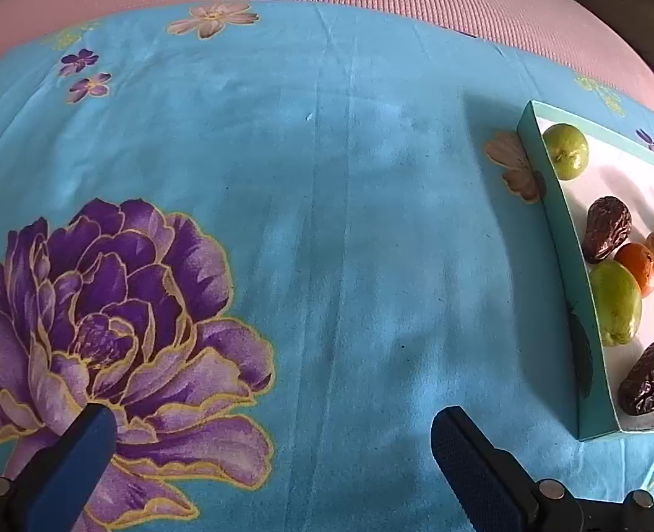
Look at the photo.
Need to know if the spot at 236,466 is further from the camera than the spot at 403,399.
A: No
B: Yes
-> A
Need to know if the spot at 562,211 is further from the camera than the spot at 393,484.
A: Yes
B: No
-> A
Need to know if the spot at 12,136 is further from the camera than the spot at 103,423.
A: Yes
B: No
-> A
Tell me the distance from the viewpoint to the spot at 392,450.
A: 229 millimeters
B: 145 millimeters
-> B
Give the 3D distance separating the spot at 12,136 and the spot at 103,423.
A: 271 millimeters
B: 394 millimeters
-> A
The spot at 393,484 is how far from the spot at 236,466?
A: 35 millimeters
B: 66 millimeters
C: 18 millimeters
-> B
